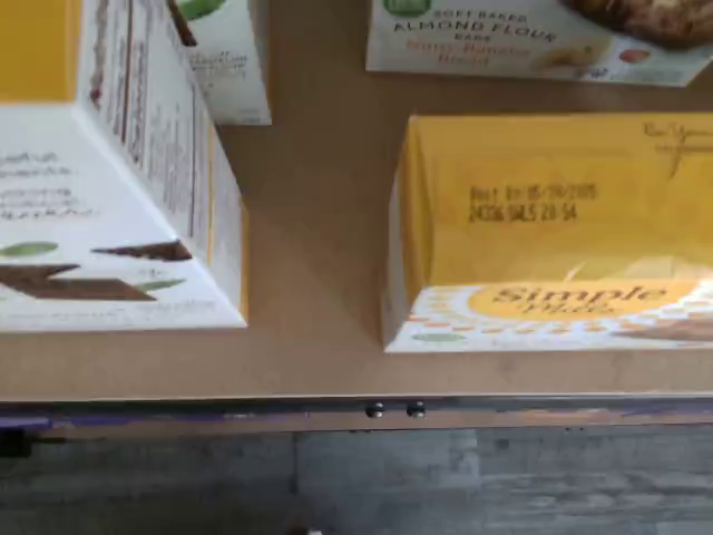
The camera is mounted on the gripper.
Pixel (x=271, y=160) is 0.0 cm above the shelf.
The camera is 29.0 cm above the shelf.
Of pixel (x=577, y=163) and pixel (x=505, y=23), pixel (x=505, y=23) is lower.
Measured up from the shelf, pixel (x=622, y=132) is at 13.5 cm.
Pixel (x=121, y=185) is 16.6 cm above the shelf.
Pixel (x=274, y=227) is 0.0 cm above the shelf.
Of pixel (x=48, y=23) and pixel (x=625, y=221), pixel (x=48, y=23) is higher.
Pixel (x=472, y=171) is 13.7 cm above the shelf.
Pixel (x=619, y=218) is 13.7 cm above the shelf.
